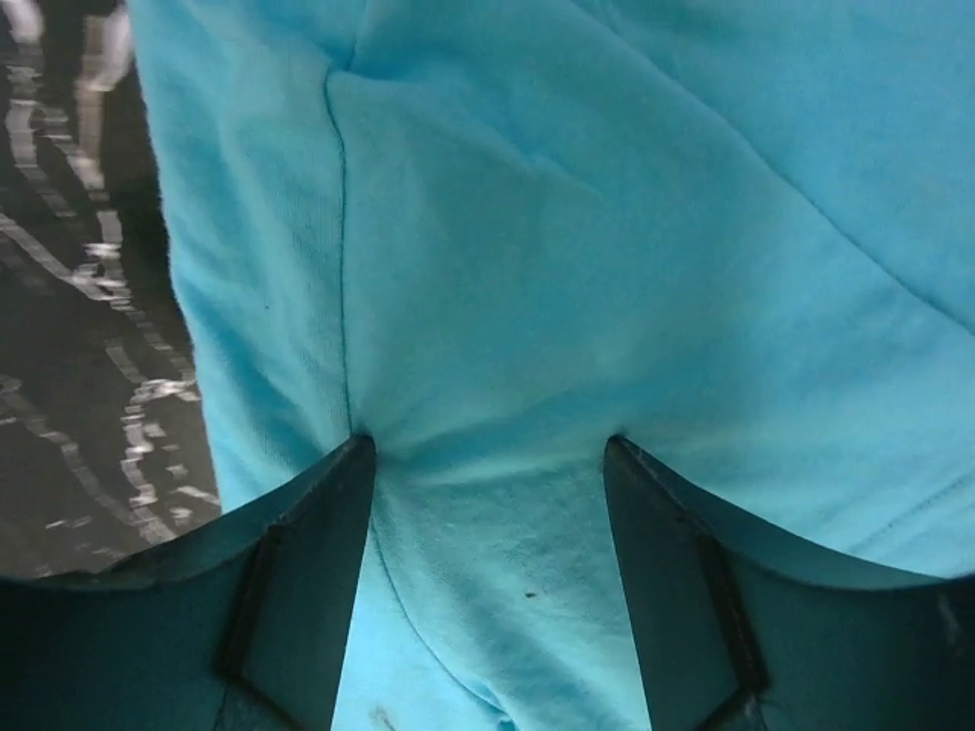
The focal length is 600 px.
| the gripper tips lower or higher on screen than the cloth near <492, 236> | lower |
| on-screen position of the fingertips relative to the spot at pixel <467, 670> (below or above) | above |
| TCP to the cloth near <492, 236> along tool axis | 26 millimetres |
